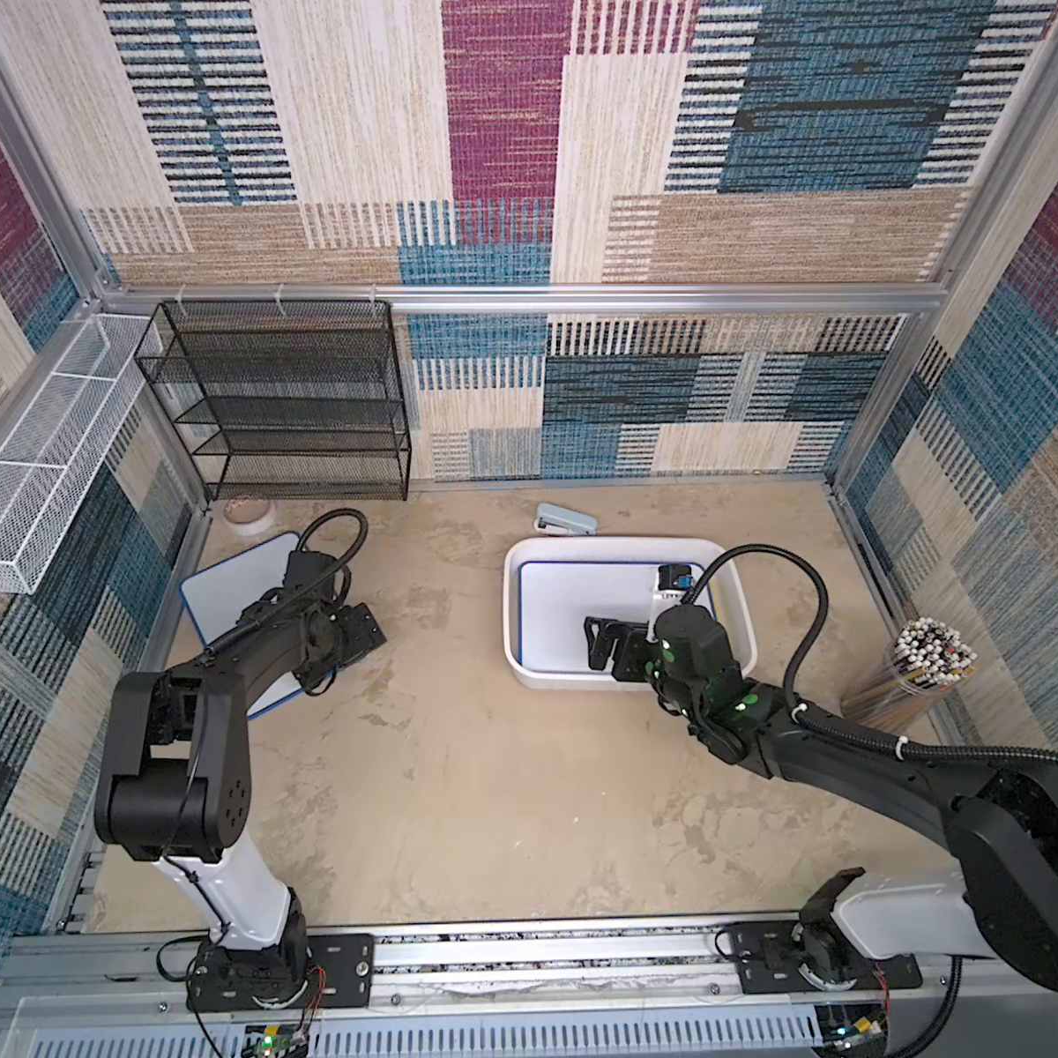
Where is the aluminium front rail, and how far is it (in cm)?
(506, 973), 75.8 cm
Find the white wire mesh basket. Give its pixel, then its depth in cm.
(3, 533), 71.6 cm
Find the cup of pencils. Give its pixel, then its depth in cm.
(925, 658), 78.9 cm
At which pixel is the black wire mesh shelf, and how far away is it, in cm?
(271, 399), 111.8 cm
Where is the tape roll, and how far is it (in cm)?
(242, 514), 119.2 cm
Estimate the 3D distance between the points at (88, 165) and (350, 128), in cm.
33.4
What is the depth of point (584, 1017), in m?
0.732
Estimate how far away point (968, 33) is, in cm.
74.3
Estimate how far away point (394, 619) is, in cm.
105.0
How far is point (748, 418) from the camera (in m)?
1.183
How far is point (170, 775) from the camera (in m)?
0.490
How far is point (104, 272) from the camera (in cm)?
92.9
